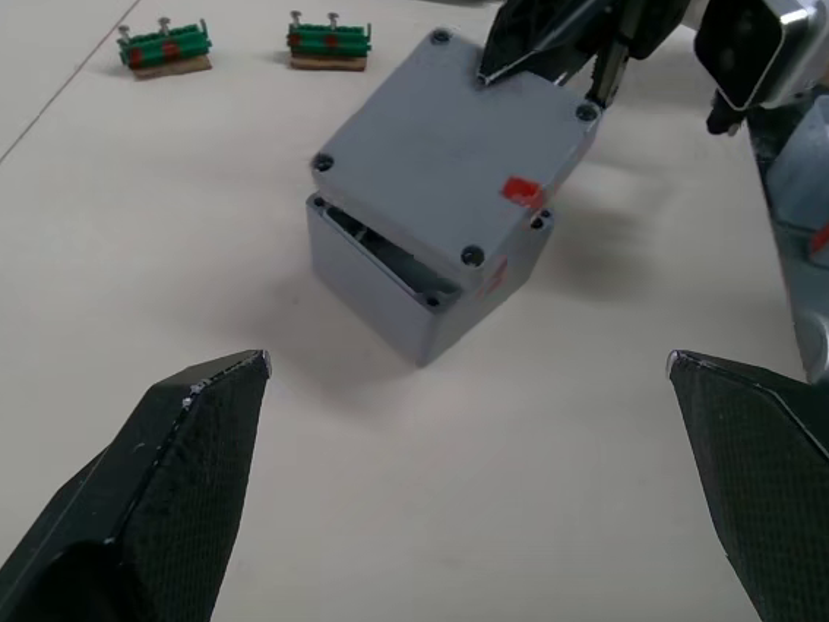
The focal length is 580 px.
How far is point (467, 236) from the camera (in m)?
0.185
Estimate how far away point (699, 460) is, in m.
0.093
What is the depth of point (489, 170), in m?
0.194
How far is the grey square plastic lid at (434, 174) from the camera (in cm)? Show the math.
Actual size ≈ 7.4 cm
Opposite edges: (385, 237), (510, 78)
Size in the image = √((510 - 385)² + (237 - 78)²) = 202 px
Distance = focal length · actual size / size in the image = 580 · 7.4 / 202 = 21.2 cm
